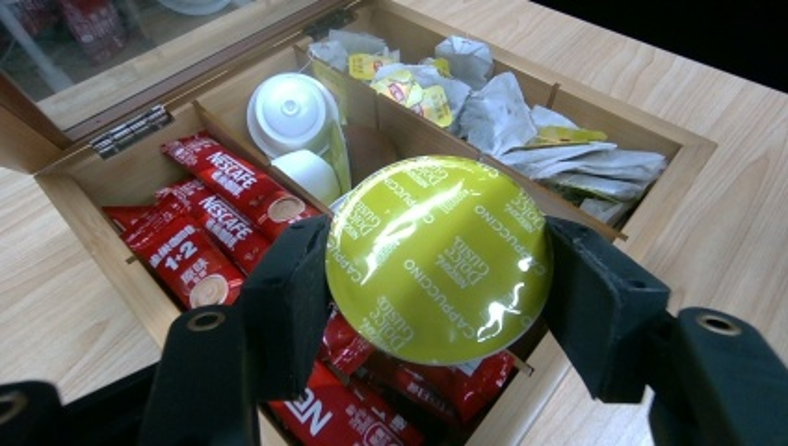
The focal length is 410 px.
How far away does the yellow-green foil lid sit from the point where this was shot? Answer in a sentence.

It's 82 millimetres away.

Would you mind estimating how wide the yellow-green foil lid is? Answer in a sentence.

I'd estimate 47 millimetres.

